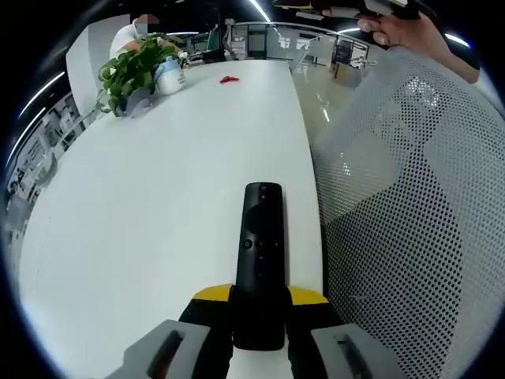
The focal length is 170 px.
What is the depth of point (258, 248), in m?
0.114
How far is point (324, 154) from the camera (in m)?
0.209
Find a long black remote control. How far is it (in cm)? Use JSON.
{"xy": [258, 295], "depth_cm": 9.6}
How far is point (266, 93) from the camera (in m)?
0.380
